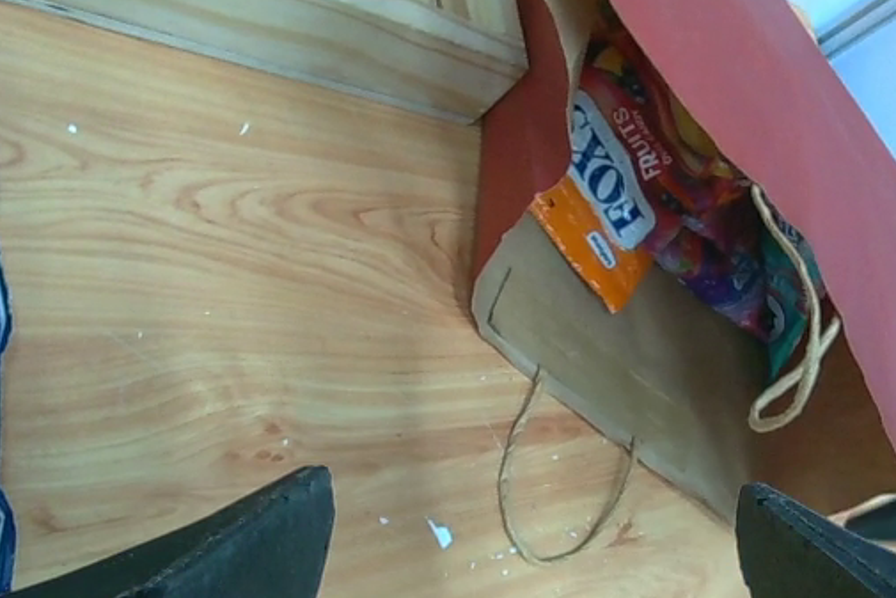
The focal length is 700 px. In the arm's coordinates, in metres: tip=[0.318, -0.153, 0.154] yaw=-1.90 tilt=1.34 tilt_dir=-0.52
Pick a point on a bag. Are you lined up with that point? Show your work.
Bag: at (662, 373)
Going straight down, the gripper lands at: (283, 566)
Offset right in the image ≈ 0.213 m
Offset up in the image ≈ 0.145 m
Image right, in the arm's axes = (cos(yaw), sin(yaw)) = (cos(-1.90), sin(-1.90)) = (-0.323, -0.946)
Image up, in the arm's axes = (-sin(yaw), cos(yaw)) = (0.946, -0.323)
Move = offset right · image right + offset up · image up = 0.213 · (-0.323, -0.946) + 0.145 · (0.946, -0.323) = (0.068, -0.248) m
New position = tip + move = (0.318, -0.153) + (0.068, -0.248) = (0.386, -0.401) m
Length of the move = √(0.068² + (-0.248)²) = 0.257 m
Lined up (within 0.02 m)? 0.257 ≥ 0.02, so no
